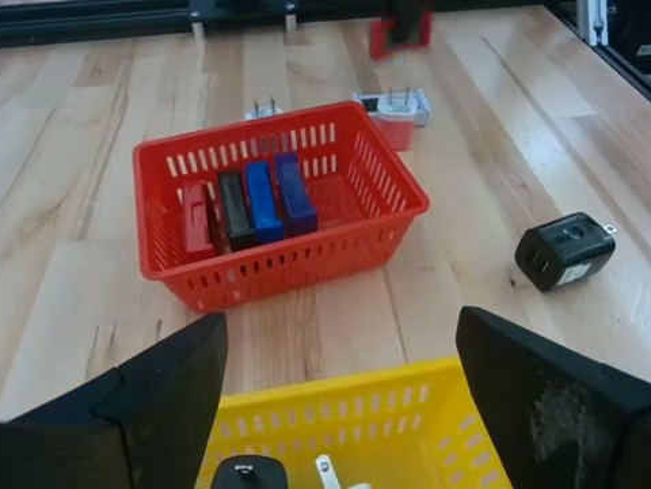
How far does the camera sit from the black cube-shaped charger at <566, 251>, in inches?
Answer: 9.7 inches.
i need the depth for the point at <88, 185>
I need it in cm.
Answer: 33.6 centimeters.
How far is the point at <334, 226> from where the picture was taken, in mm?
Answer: 305 millimeters.
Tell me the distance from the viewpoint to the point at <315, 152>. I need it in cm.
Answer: 31.4 centimeters.
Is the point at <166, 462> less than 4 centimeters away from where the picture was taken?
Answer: No.
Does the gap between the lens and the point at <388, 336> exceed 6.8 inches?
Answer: Yes.
